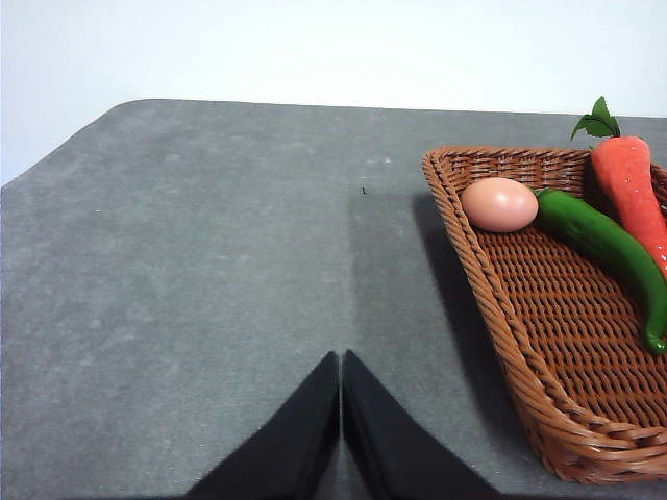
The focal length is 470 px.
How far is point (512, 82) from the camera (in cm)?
72.2
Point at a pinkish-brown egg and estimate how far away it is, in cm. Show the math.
Pixel: (498, 203)
Opposite edges: (499, 177), (499, 231)
Span in pixels = 231 - 177 = 54 px
True span ≈ 4.6 cm
Distance from the camera = focal length × true span / span in pixels = 470 × 4.6 / 54 = 40.0 cm
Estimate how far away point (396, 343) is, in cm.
31.2
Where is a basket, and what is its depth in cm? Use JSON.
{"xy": [587, 390], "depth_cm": 26.8}
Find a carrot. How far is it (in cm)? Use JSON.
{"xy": [621, 158], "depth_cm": 39.2}
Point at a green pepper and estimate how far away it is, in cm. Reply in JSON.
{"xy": [566, 216], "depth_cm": 38.5}
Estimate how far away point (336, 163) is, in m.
0.562
